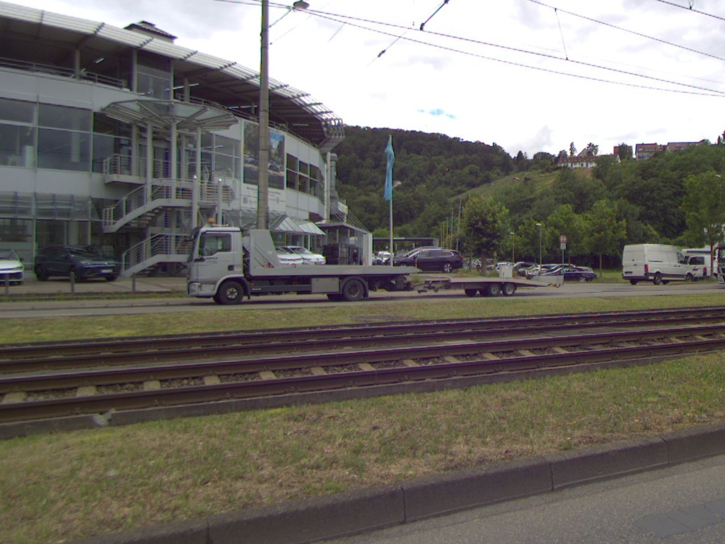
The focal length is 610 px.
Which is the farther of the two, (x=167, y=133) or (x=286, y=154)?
(x=286, y=154)

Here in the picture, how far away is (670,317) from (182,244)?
30508 mm

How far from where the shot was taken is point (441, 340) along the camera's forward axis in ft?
29.9

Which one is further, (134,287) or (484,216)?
(484,216)

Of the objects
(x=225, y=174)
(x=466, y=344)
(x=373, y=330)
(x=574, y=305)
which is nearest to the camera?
(x=466, y=344)

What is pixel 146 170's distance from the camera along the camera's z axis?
112 ft

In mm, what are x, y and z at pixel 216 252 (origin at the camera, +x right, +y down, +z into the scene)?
(-4718, -655, 21141)

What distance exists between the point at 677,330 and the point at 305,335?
6.92 metres

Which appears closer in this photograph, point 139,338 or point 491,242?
point 139,338

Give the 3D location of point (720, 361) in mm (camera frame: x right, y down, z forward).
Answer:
(4346, 1067, 6939)

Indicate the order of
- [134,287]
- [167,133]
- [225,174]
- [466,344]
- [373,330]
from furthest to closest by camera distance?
[225,174] > [167,133] > [134,287] > [373,330] > [466,344]

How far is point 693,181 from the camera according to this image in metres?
37.1

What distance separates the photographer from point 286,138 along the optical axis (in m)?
45.3

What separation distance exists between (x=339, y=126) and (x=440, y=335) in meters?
47.5

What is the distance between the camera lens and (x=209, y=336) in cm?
1107

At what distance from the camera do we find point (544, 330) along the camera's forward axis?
1048 cm

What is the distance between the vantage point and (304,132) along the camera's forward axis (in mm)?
58346

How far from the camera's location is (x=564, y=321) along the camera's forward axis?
11.8 meters

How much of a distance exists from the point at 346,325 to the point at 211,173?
2915 cm

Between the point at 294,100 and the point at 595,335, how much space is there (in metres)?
40.2

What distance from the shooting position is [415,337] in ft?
33.0

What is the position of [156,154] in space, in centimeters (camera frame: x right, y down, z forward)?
(-1165, -657, 3719)

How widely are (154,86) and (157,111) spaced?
5040 mm
